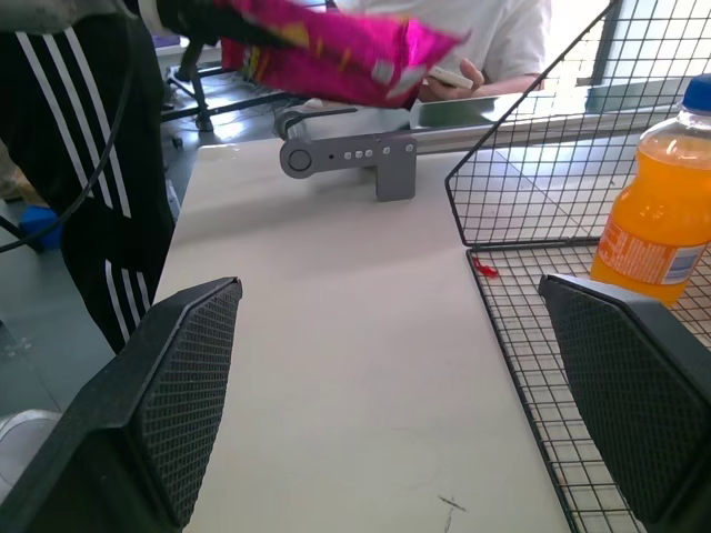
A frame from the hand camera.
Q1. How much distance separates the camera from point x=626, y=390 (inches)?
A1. 2.8in

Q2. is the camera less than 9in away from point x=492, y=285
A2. no

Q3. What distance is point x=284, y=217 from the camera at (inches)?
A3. 17.6in

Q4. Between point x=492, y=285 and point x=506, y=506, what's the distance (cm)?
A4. 17.3cm

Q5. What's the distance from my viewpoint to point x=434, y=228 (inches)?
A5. 16.4in

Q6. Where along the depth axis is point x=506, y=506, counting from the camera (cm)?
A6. 21.5cm

